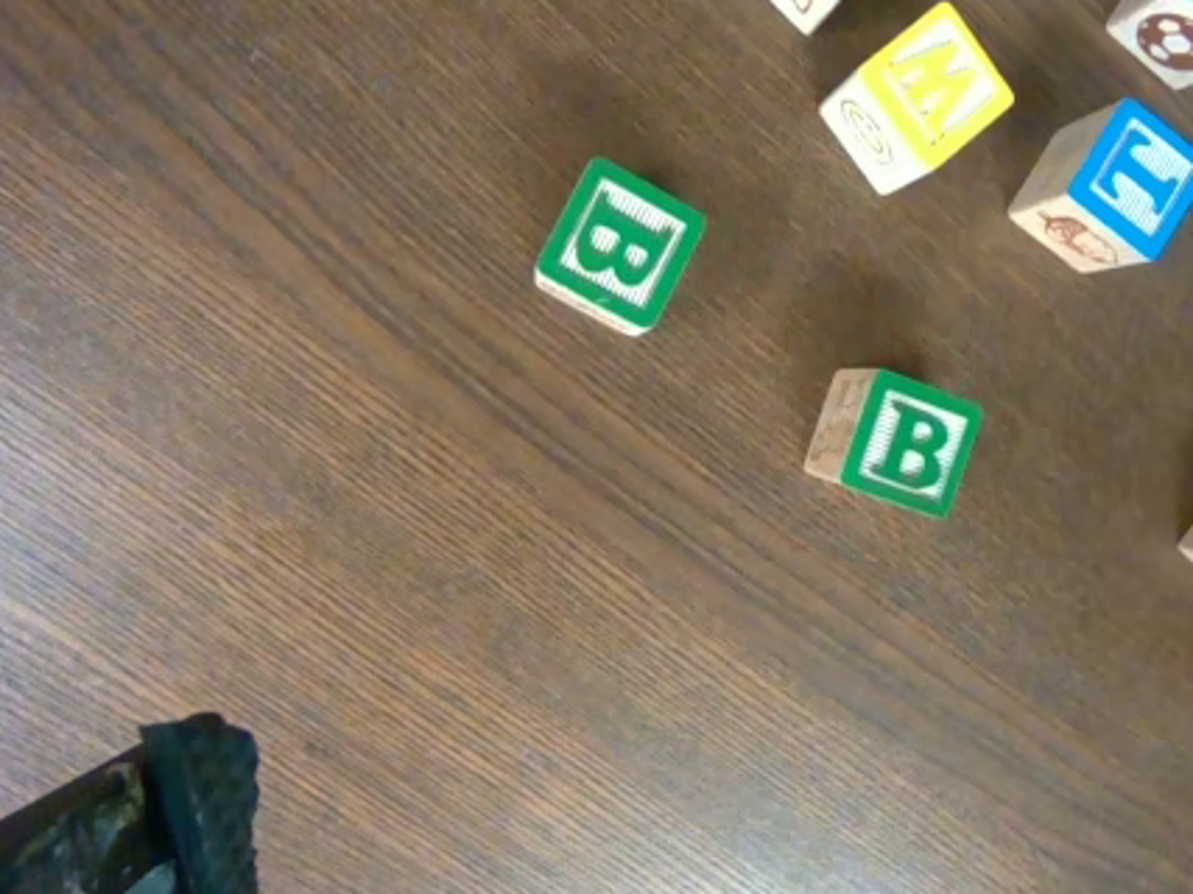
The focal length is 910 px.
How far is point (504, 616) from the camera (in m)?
0.24
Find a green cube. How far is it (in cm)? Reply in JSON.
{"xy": [630, 230], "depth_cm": 20.7}
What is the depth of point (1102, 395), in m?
0.26
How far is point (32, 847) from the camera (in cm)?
6.7
